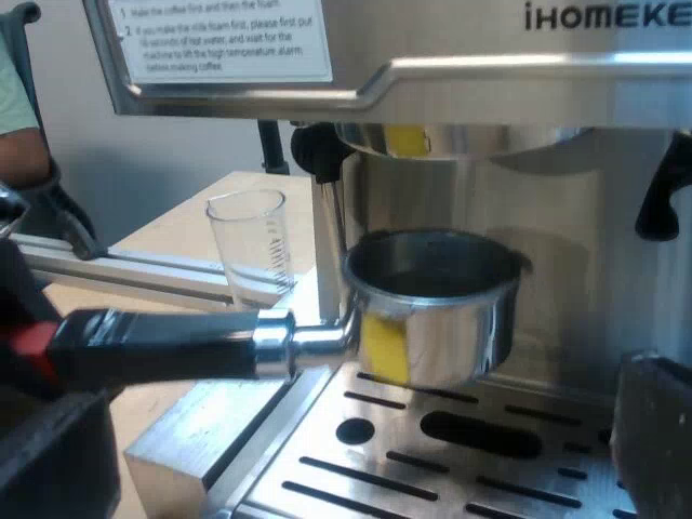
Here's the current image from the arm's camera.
Measured from the camera, the closer of the spot at pixel [516, 335] and the spot at pixel [608, 93] is the spot at pixel [608, 93].
The distance between the lens and the spot at pixel [647, 253] is 27.9 centimeters.
Of the spot at pixel [243, 201] and the spot at pixel [231, 116], the camera is closer to the spot at pixel [231, 116].
The spot at pixel [470, 130] is at a depth of 19.4 centimeters.
The distance separating the spot at pixel [516, 335] and the spot at pixel [231, 116] is roughly 18.9 centimeters.
